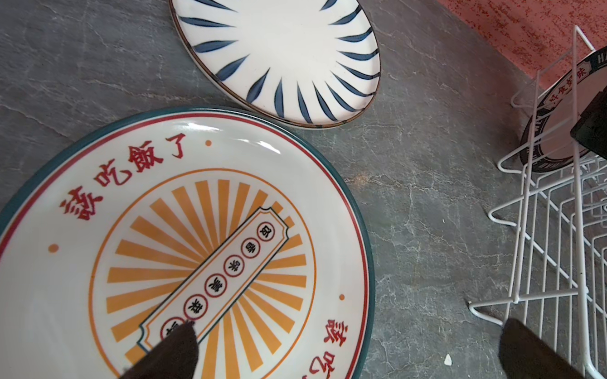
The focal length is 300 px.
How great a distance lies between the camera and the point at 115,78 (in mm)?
226

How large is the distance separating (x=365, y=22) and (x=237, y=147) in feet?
0.70

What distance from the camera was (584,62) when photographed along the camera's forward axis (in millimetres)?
334

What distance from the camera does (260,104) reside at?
0.25m

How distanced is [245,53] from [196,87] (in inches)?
1.96

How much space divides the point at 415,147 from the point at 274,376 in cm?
24.3

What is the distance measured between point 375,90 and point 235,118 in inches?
6.04

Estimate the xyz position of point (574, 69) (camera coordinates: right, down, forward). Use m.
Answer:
(0.340, -0.140, 0.328)

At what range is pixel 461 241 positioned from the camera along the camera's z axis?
316 millimetres

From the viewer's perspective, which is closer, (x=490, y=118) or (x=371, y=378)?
(x=371, y=378)

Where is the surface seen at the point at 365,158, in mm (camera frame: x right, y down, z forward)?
(62, -29, 295)

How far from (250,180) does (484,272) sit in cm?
26.7

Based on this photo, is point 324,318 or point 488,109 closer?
point 324,318

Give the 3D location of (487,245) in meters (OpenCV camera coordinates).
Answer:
(0.213, 0.060, 0.331)

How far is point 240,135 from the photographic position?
0.22 metres

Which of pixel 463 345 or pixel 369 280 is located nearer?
pixel 369 280

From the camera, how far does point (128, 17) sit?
0.24 meters

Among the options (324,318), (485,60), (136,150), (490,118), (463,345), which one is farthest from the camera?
(485,60)

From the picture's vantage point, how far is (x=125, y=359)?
0.573ft

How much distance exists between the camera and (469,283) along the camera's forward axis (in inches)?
11.97

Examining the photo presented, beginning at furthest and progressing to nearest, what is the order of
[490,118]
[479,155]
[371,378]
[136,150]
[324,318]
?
[490,118] > [479,155] > [371,378] > [324,318] > [136,150]

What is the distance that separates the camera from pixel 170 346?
0.09 m

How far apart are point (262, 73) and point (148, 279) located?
0.17 metres
